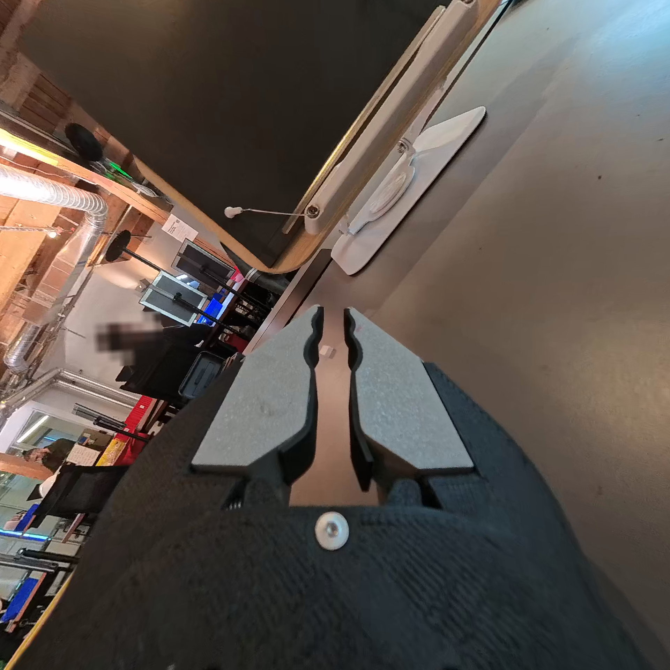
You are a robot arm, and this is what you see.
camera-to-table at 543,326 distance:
0.131 m
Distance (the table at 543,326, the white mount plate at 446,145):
0.290 m
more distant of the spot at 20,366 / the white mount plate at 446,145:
the spot at 20,366
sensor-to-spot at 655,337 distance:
0.098 m
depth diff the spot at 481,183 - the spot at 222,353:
-1.966 m
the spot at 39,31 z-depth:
0.336 m
